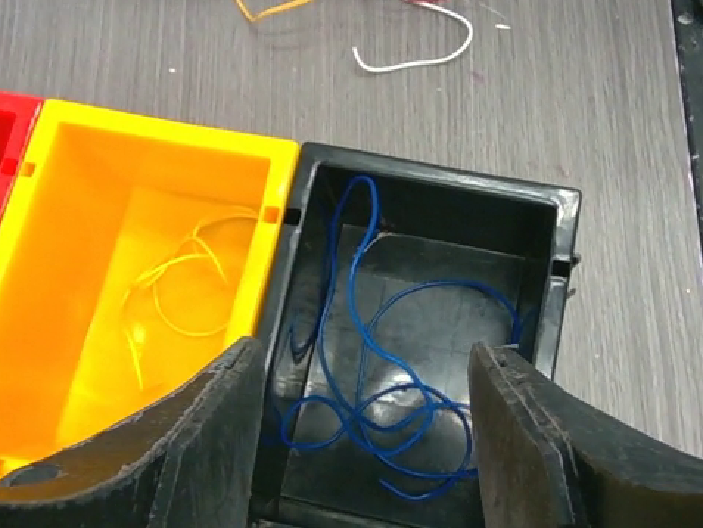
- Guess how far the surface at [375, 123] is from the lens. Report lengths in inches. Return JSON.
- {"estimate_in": 14.2}
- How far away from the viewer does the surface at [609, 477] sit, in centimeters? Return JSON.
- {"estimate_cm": 6.6}
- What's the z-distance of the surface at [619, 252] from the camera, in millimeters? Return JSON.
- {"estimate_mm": 327}
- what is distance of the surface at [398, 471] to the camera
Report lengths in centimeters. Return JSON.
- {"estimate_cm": 30.9}
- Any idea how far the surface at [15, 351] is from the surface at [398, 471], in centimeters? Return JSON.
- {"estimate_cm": 18.5}
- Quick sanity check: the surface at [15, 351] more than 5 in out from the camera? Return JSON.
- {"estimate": true}
